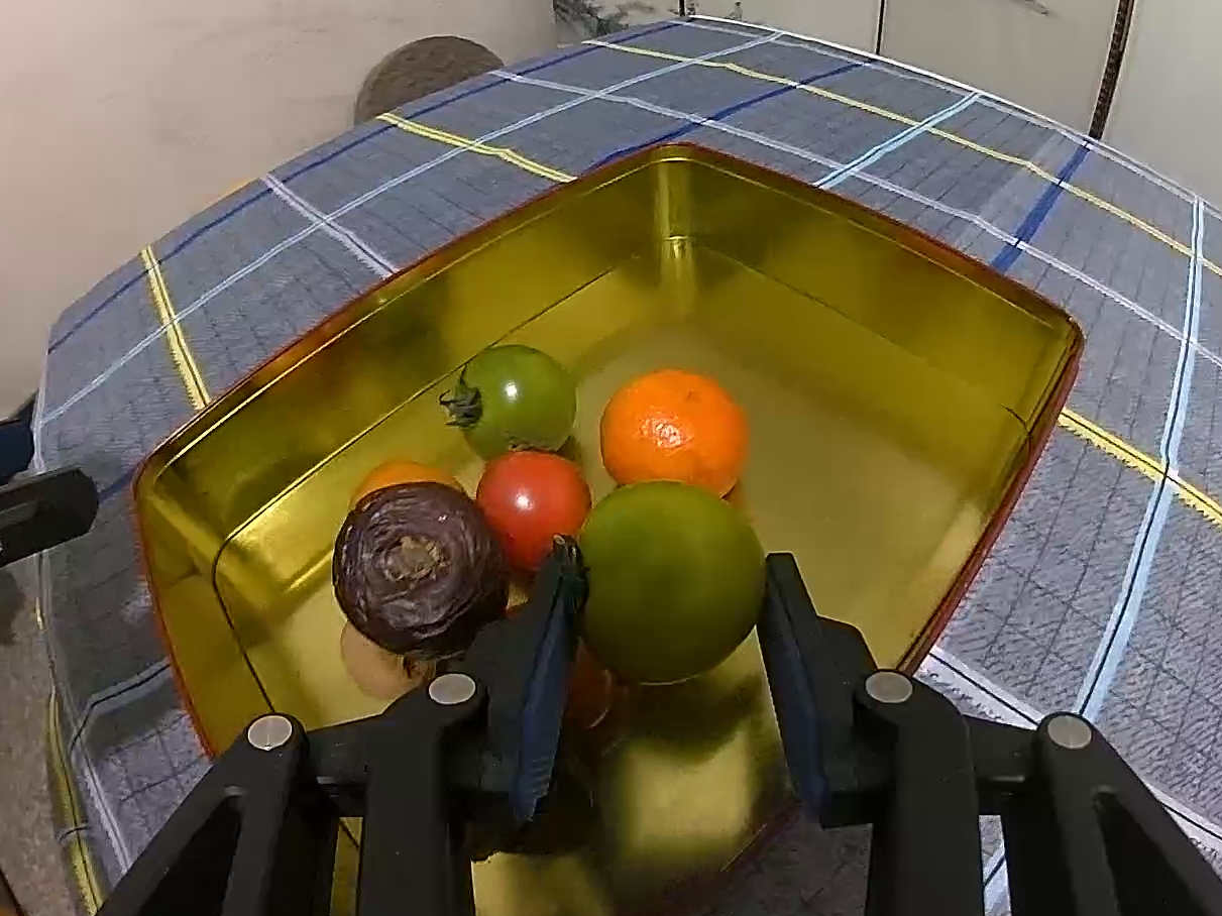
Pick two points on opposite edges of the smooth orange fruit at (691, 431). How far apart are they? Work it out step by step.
Physical size ≈ 3.9 cm
Edge pixels: (602, 422), (748, 438)
Apparent size = √((748 - 602)² + (438 - 422)²) = 147 px
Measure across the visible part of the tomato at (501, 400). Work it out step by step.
Physical size ≈ 3.7 cm
Edge pixels: (446, 408), (574, 391)
Apparent size = √((574 - 446)² + (408 - 391)²) = 129 px
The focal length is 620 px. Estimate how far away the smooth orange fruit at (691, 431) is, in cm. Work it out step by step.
Depth = focal length × physical size / apparent size = 620 × 3.9 / 147 = 16.4 cm
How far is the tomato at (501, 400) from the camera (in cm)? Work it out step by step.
Depth = focal length × physical size / apparent size = 620 × 3.7 / 129 = 17.8 cm
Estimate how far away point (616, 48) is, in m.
0.50
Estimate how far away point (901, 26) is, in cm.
86.8
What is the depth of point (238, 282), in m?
0.28
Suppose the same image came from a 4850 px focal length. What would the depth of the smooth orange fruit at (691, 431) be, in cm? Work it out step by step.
Depth = focal length × physical size / apparent size = 4850 × 3.9 / 147 = 128.7 cm
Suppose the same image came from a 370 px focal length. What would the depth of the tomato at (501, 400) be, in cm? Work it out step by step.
Depth = focal length × physical size / apparent size = 370 × 3.7 / 129 = 10.6 cm
